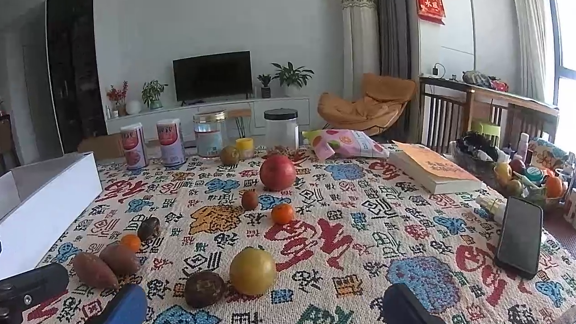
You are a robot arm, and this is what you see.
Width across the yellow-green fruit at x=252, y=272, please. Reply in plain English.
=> I'd estimate 4.9 centimetres.
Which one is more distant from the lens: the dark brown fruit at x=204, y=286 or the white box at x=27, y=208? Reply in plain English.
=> Farther: the white box
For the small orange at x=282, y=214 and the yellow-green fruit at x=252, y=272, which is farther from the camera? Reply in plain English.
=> Farther: the small orange
